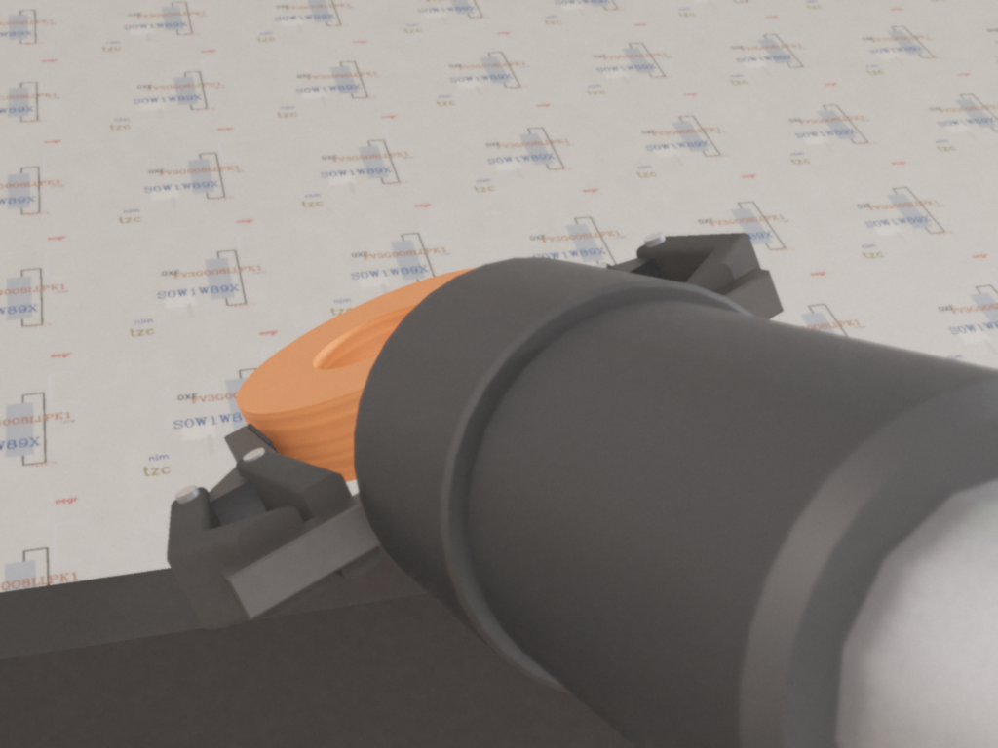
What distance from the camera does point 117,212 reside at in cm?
214.6

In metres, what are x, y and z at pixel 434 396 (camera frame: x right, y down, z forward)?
(-0.010, 0.004, 0.217)

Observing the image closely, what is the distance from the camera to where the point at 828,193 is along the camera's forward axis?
7.606ft

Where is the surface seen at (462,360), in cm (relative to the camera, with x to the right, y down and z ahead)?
(-0.6, -0.2, 21.5)

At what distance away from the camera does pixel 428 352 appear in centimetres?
22.8

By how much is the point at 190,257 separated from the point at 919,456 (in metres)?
2.003

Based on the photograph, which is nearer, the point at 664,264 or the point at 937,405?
the point at 937,405

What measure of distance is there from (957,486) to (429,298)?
4.82 inches

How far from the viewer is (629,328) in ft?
0.642

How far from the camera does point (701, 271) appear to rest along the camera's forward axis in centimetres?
27.7

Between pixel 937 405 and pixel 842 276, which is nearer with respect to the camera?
pixel 937 405

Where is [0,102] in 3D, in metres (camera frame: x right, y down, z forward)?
(-0.839, -0.457, 2.371)

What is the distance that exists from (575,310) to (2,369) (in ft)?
5.823

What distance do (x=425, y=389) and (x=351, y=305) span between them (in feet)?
5.906

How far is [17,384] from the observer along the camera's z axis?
6.018 feet

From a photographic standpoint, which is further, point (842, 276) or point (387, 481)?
point (842, 276)

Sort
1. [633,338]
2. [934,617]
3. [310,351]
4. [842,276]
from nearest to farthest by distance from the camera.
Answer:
[934,617] → [633,338] → [310,351] → [842,276]

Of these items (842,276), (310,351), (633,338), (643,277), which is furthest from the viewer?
(842,276)

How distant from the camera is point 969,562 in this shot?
0.130 m

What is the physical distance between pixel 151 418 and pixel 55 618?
151.8cm

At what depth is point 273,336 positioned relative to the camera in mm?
1943

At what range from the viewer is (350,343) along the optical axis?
342 millimetres

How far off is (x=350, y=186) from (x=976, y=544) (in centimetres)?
215.3
